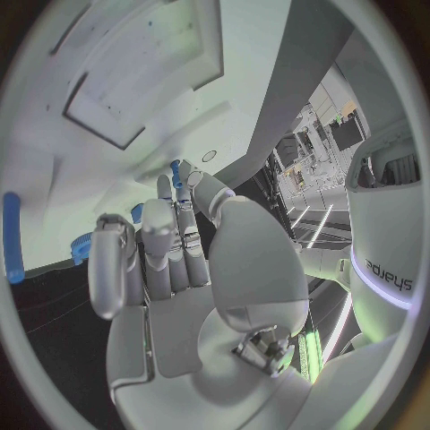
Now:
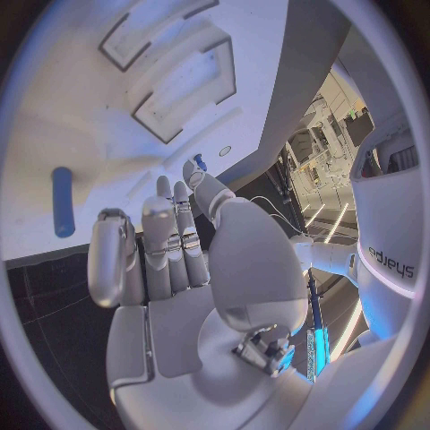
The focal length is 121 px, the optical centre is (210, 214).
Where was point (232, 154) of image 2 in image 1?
[217, 159]
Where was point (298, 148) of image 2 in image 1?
[284, 152]
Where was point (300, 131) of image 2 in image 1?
[286, 135]
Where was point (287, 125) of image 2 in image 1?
[278, 129]
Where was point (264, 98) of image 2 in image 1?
[258, 93]
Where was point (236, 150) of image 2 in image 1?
[223, 154]
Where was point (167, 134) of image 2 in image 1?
[126, 137]
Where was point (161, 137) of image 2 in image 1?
[116, 142]
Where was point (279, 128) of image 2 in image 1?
[269, 131]
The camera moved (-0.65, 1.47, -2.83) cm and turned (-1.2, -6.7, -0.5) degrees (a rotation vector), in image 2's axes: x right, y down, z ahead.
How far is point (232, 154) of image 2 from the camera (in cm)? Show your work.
Same point in image 1: (217, 159)
Lens distortion: too large to triangulate
Depth: about 22.3 cm
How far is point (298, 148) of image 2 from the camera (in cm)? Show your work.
Same point in image 1: (284, 152)
Lens distortion: too large to triangulate
Depth: about 155.6 cm
